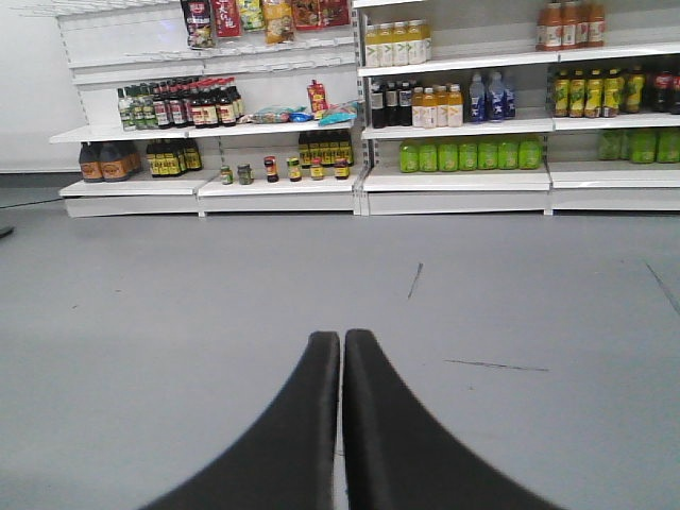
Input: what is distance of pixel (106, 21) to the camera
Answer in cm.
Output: That's 300 cm.
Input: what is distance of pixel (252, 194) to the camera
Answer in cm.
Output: That's 283 cm.
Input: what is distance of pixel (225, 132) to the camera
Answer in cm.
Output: That's 278 cm.
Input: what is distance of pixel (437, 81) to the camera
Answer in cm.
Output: That's 270 cm.
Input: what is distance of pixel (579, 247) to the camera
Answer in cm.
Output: That's 217 cm.
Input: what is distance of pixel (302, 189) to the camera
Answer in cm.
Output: That's 276 cm.
